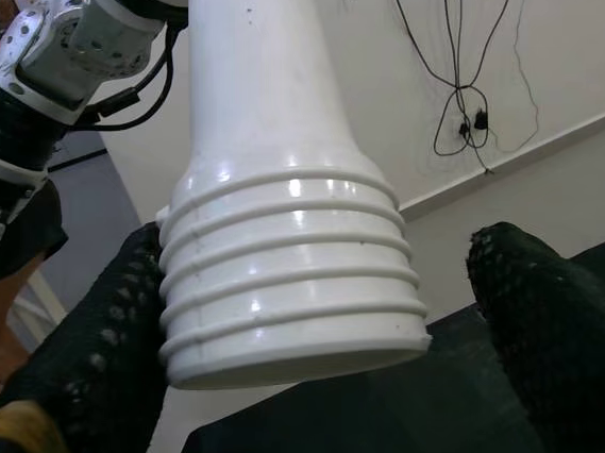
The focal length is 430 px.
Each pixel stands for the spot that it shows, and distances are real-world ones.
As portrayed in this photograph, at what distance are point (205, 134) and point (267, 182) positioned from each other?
0.02m

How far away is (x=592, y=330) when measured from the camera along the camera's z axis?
66mm

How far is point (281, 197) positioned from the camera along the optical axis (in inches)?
2.52

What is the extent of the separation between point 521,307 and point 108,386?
0.230 feet

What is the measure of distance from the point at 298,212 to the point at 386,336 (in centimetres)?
2.2

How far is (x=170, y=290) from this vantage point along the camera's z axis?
0.07 metres

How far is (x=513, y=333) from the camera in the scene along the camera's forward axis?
0.262ft

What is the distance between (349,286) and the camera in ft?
0.21

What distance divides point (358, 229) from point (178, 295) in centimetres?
3.0

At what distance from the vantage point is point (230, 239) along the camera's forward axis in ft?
0.21

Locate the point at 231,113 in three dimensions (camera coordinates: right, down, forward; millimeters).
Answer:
(-13, -20, 75)

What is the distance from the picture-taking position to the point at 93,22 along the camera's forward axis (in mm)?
205

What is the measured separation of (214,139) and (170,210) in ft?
0.05

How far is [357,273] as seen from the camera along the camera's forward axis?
0.06 meters

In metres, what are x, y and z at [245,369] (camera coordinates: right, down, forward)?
(-0.009, 0.021, 0.063)

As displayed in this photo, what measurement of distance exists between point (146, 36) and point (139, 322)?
19.2cm

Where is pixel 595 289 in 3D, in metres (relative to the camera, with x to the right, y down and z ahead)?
(0.049, 0.011, 0.073)

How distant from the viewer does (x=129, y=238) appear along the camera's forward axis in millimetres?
85
